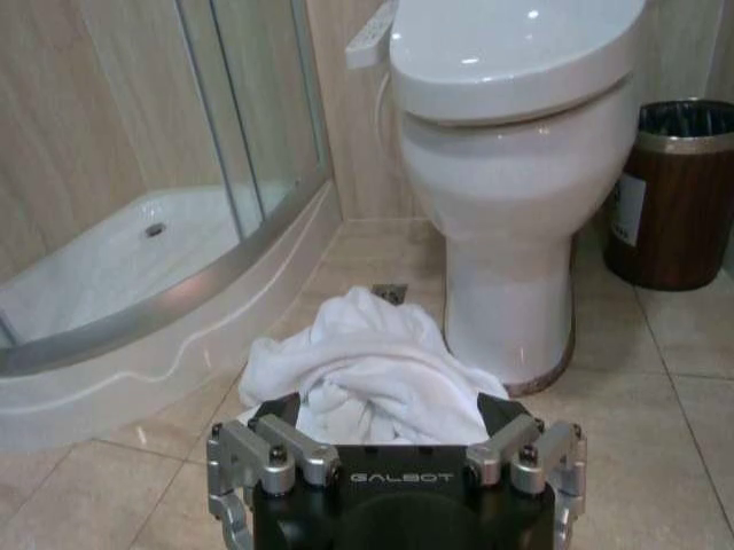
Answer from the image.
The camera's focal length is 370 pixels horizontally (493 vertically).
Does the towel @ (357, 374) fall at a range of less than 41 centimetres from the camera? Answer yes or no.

no

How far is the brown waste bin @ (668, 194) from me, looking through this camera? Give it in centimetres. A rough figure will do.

76 centimetres

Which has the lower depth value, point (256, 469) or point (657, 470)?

point (256, 469)

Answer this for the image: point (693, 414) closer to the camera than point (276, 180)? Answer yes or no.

yes

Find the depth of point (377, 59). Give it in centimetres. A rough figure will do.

66 centimetres

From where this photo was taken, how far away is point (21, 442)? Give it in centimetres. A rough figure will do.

85 centimetres

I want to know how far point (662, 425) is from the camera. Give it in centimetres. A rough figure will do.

62 centimetres

